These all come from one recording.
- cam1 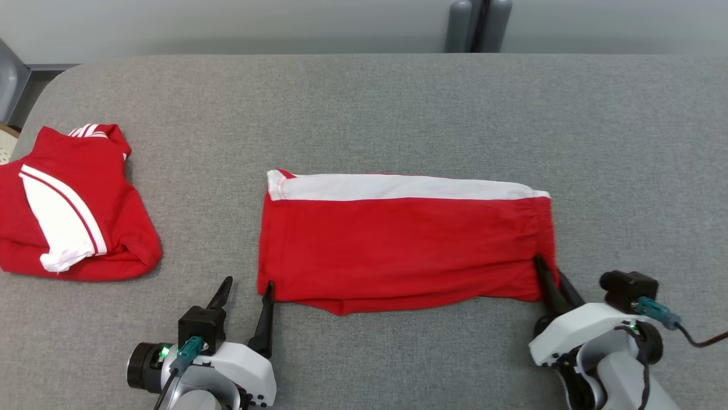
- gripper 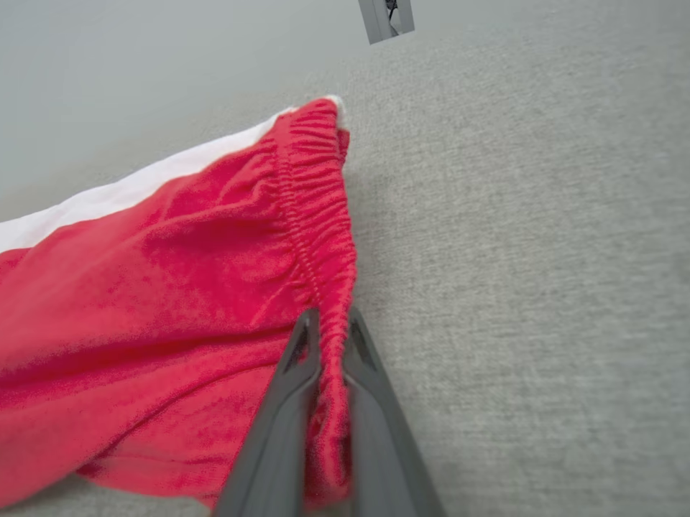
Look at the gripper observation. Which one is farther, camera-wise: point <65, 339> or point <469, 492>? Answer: point <65, 339>
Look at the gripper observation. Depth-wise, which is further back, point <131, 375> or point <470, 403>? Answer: point <131, 375>
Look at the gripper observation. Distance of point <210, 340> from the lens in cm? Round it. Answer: 11 centimeters
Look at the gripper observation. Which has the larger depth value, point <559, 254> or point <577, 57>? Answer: point <577, 57>
